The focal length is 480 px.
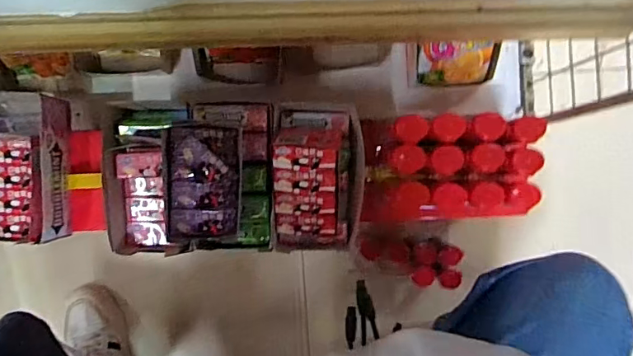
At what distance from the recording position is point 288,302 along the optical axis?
79.4 cm

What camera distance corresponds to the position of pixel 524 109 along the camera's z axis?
0.669 meters

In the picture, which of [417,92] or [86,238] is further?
[86,238]

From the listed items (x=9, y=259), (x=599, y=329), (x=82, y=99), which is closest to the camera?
(x=599, y=329)

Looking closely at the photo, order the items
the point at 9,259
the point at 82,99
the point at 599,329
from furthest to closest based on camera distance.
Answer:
the point at 9,259 → the point at 82,99 → the point at 599,329

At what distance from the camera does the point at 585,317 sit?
49.9 cm

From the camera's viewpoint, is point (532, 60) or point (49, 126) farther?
point (532, 60)

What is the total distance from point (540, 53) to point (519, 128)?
0.218m

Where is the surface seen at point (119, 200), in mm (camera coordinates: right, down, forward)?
(-215, 25, 520)

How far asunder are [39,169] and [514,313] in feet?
1.763

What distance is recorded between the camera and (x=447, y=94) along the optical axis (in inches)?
26.01

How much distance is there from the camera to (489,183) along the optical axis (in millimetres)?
502

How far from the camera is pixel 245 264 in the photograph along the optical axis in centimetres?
79.7

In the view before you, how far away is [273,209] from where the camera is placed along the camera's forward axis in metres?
0.518

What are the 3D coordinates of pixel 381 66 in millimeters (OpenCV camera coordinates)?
(89, -153, 655)

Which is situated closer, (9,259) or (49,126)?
(49,126)

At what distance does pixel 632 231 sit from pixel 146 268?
0.833 meters

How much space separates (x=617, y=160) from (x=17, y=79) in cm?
95.7

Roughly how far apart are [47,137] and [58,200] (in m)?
0.071

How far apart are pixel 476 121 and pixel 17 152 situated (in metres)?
0.502

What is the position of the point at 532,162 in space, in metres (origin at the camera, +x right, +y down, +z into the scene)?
(0.226, -0.016, 0.501)

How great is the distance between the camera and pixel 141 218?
1.770 feet

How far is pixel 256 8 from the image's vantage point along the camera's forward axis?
0.434 m
